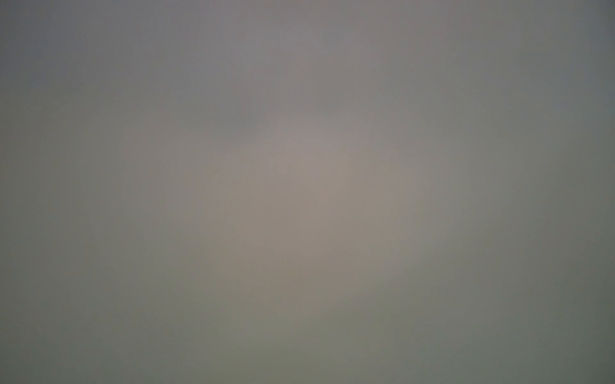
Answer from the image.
Input: Along the viewing direction, how far away is the spot at pixel [188, 367]?
Output: I'd say 0.07 metres.
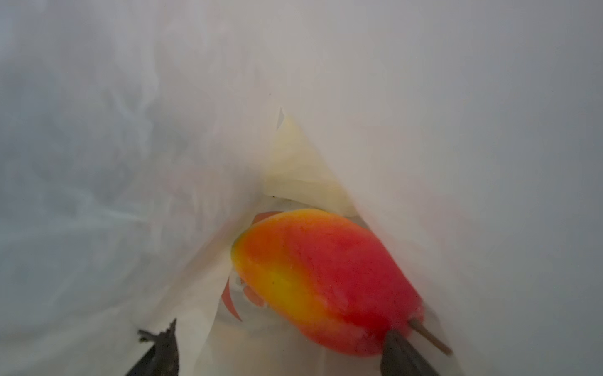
Input: Along the viewing direction, how far away is the spot at pixel [456, 355]?
Output: I'd say 0.12 metres.
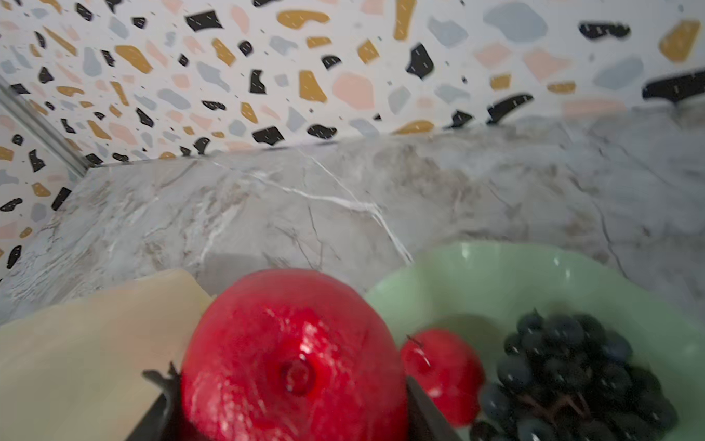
Input: Along the viewing direction, how far away is the spot at pixel [322, 22]?
Output: I'd say 0.41 metres.
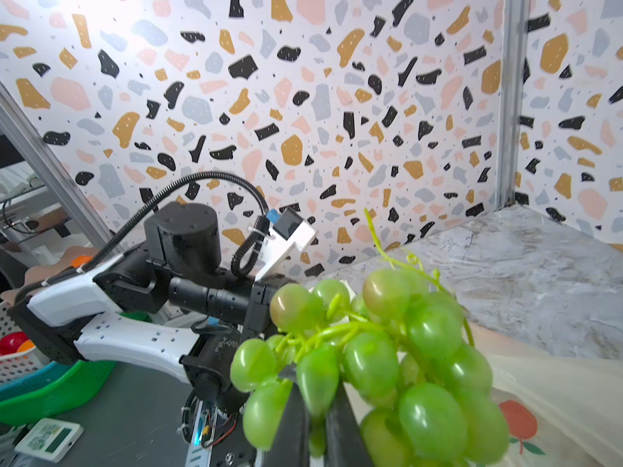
Input: Along the viewing direction, how far away is the spot at pixel [540, 45]?
Output: I'd say 0.53 metres.
